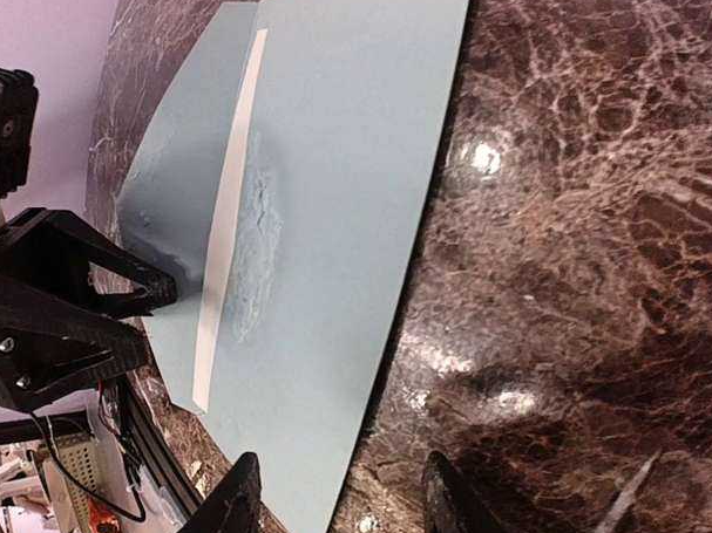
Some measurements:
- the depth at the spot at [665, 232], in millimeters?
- about 63 mm
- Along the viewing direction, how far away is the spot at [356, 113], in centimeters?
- about 11.4 cm
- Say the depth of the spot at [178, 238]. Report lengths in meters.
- about 0.197 m
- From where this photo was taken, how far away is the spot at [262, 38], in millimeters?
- about 148 mm
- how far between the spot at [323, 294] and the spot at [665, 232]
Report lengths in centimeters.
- about 9.7 cm
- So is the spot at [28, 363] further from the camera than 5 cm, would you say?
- yes
